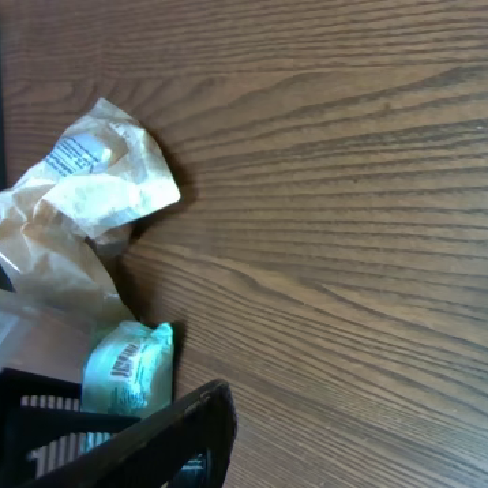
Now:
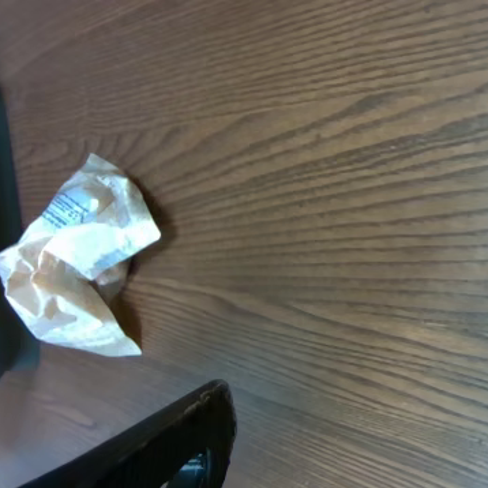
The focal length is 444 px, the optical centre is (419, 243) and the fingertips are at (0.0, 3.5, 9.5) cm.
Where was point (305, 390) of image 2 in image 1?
[333, 383]
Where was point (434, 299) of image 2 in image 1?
out of view
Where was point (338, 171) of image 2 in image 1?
[407, 147]
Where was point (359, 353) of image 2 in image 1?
[406, 351]
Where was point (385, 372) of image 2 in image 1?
[434, 374]
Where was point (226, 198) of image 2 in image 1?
[264, 164]
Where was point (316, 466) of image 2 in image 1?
[336, 467]
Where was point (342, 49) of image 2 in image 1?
[430, 12]
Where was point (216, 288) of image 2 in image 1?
[237, 262]
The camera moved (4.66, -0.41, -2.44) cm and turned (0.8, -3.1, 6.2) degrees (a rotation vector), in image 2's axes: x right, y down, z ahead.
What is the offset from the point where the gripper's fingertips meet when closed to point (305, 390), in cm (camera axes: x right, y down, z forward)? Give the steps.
Match in image 1: (333, 383)
Lens distortion: small
Corrected for the turn = (333, 383) rotated by (-0.8, 3.1, -6.2) degrees = (373, 396)
Shift in x = 373 - 305 = 68 px
Pixels from centre = 373 - 419 = -46 px
Depth = (focal length · move right - pixels from centre · move ahead) / shift = (444 · 4.66 - (-46) · (-2.44)) / 68 = (2069.04 - 112.24) / 68 = 1956.8 / 68 = 28.8 cm
Right of the camera = (x - centre x) · depth / focal length = (305 - 419) · 28.8 / 444 = -7.4 cm
Down from the camera = (y - centre y) · depth / focal length = (390 - 243) · 28.8 / 444 = 9.5 cm
From the fingertips = (right, down, depth) - fingertips = (-7.4, 9.5, 28.8) - (0.0, 3.5, 9.5) = (-7.4, 6.0, 19.3) cm
Between the fingers? no
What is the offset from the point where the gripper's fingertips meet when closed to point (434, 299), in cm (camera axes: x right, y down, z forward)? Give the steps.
Match in image 1: out of view, so can't triangulate
Depth ≈ 22.5 cm
Right of the camera = (x - centre x) · depth / focal length = (434 - 419) · 22.5 / 444 = 0.8 cm
Down from the camera = (y - centre y) · depth / focal length = (299 - 243) · 22.5 / 444 = 2.8 cm
From the fingertips = (right, down, depth) - fingertips = (0.8, 2.8, 22.5) - (0.0, 3.5, 9.5) = (0.8, -0.7, 13.0) cm
Between the fingers? no
